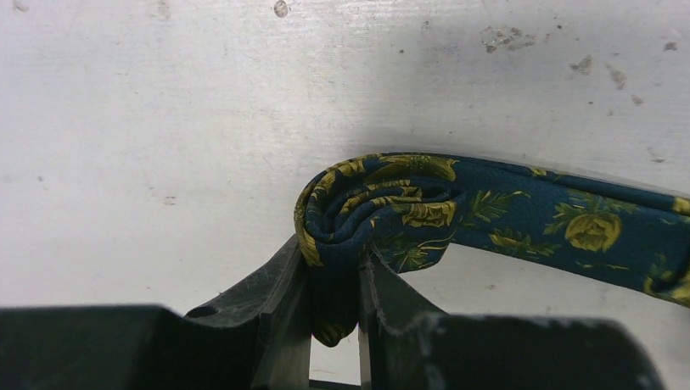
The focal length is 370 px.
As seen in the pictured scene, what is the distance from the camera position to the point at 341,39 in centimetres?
17.0

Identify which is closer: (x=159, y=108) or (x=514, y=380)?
(x=514, y=380)

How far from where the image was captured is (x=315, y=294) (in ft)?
0.299

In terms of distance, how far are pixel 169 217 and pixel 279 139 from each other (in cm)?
9.1

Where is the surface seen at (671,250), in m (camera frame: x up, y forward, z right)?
(-0.027, 0.172, 0.156)

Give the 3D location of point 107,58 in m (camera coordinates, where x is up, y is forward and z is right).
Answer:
(0.071, 0.191, -0.124)

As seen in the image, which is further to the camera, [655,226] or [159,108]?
[159,108]

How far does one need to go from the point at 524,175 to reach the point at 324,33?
115 mm

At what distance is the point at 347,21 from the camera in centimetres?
16.7

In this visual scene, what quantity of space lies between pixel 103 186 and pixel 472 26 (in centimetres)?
22.4

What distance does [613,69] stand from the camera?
0.158m

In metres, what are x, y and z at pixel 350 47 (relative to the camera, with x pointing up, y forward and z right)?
(0.068, 0.171, 0.002)

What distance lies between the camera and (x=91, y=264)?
9.89 inches

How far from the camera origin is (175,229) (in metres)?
0.228

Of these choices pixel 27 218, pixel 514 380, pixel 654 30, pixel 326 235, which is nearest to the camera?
pixel 514 380

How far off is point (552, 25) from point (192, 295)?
0.256 metres

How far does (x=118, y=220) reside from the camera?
23.2 cm

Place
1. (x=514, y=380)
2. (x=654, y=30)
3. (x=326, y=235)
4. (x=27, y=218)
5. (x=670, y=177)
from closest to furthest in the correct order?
(x=514, y=380)
(x=326, y=235)
(x=654, y=30)
(x=670, y=177)
(x=27, y=218)

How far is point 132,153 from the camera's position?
21.1cm

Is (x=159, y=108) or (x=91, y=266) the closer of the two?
(x=159, y=108)

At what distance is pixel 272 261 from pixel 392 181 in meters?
0.071

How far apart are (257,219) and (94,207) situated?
0.355ft

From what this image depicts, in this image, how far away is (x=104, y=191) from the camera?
8.85 inches
